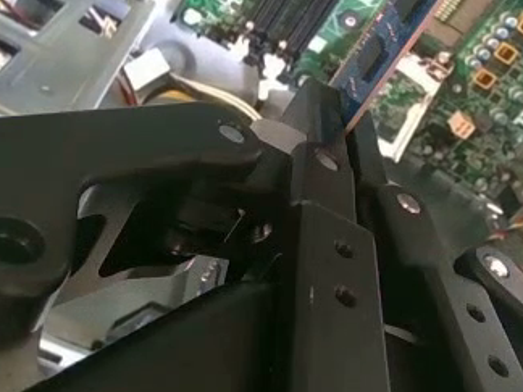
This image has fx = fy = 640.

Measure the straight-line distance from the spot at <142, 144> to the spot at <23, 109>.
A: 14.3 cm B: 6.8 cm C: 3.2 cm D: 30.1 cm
A
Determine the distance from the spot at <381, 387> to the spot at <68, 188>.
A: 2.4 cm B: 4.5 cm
B
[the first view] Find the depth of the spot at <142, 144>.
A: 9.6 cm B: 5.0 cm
A
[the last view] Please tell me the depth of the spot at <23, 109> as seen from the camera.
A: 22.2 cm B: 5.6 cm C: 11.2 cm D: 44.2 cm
A
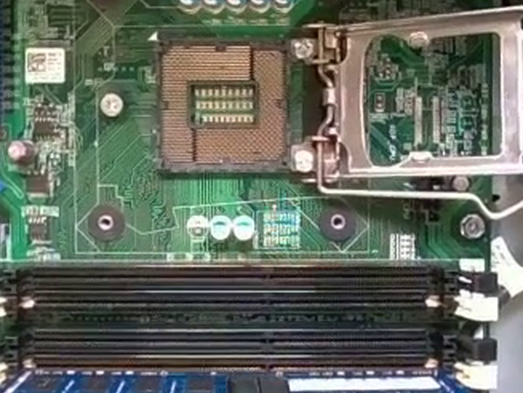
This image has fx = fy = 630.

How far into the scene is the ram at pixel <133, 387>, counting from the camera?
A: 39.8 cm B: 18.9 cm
B
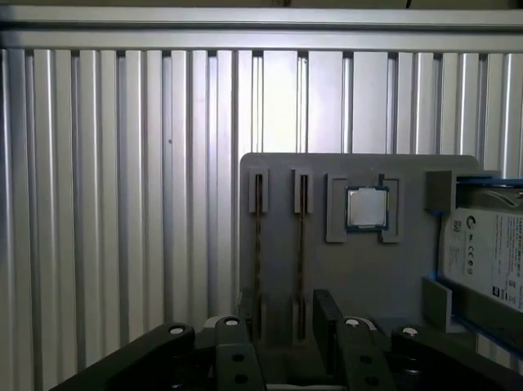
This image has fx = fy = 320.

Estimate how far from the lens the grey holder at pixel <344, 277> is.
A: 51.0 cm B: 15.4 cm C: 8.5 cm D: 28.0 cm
D
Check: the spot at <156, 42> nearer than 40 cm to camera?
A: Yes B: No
A
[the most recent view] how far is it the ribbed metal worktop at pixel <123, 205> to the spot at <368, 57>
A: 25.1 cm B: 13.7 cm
A
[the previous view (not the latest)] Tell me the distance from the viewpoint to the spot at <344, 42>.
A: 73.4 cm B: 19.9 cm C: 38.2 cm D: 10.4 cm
B
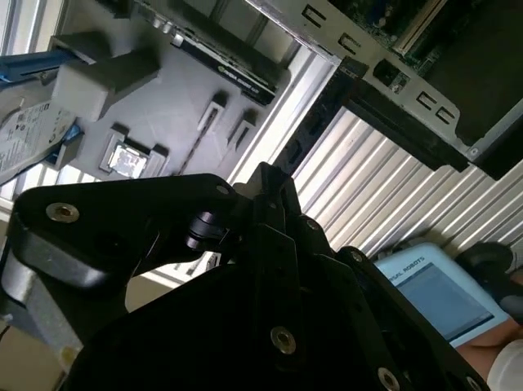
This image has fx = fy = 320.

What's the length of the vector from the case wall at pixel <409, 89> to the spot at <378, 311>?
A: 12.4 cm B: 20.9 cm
A
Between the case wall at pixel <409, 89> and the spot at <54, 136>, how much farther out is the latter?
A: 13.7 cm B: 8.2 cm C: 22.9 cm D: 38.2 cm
A
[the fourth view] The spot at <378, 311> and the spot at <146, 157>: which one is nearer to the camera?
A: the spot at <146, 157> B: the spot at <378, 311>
B
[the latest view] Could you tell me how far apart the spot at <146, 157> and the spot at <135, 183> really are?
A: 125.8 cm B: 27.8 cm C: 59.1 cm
B
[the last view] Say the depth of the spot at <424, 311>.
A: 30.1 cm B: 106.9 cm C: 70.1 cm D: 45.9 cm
D
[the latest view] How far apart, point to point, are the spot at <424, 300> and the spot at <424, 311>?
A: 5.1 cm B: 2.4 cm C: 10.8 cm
B
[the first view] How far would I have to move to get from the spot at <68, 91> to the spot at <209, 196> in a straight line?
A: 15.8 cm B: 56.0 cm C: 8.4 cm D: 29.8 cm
A
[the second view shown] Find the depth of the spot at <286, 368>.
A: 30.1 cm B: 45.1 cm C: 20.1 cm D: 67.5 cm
C
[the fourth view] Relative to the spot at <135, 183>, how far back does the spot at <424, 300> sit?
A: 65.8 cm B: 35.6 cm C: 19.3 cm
B
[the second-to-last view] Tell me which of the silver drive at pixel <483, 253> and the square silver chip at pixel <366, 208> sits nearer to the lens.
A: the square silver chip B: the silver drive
B
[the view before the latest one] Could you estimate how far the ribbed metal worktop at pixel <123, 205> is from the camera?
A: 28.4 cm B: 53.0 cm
A
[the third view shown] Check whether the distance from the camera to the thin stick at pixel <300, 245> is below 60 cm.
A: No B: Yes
B
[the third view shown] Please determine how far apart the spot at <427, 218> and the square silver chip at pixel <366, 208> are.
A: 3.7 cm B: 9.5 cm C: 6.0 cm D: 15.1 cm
C
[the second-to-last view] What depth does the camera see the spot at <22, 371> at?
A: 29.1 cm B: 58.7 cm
A
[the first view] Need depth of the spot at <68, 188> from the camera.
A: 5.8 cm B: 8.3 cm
B
